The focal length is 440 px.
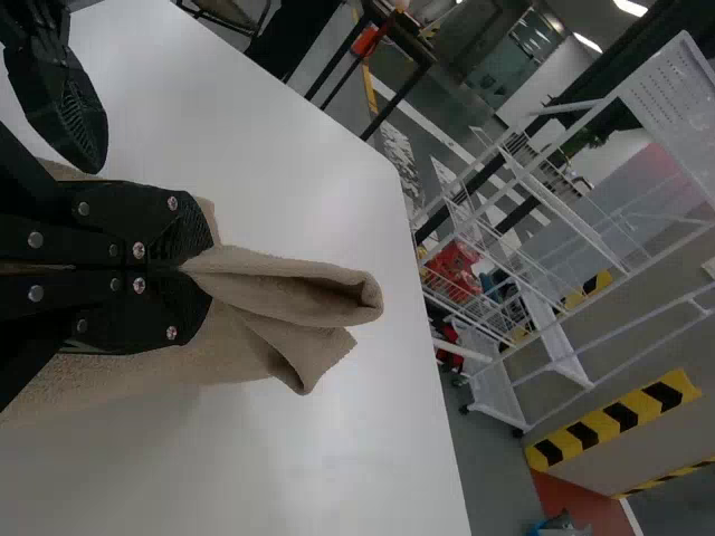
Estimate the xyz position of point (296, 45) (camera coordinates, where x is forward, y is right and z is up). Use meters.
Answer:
(2.435, -0.367, 1.230)

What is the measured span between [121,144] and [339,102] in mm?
3490

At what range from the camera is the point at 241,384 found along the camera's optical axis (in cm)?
37.3

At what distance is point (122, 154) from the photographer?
46.4cm

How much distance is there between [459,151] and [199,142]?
555.5cm

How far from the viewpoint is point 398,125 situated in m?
4.641

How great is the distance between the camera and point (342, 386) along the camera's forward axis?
447 mm

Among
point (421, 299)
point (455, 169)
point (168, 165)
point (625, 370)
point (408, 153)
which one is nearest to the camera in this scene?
point (168, 165)

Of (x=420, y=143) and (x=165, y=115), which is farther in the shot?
(x=420, y=143)

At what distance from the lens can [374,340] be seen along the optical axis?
53.4cm

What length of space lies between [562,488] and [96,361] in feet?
8.032

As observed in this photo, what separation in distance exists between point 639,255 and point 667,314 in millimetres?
323

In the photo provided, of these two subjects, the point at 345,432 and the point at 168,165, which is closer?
the point at 345,432

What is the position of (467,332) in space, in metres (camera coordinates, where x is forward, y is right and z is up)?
(2.346, 0.559, -0.357)

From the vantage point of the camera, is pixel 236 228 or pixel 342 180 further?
pixel 342 180

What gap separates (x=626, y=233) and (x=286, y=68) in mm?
2008

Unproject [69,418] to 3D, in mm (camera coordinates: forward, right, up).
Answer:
(277, -186, -98)

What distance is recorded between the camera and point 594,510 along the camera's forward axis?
223.0 centimetres

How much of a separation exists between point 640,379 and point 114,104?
6.939 feet

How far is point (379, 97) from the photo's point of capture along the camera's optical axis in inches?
183.41

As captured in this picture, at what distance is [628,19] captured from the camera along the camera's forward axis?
5.955 m

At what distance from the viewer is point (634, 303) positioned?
2.039m

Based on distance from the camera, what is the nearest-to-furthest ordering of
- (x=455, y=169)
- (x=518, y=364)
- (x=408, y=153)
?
(x=518, y=364) → (x=408, y=153) → (x=455, y=169)
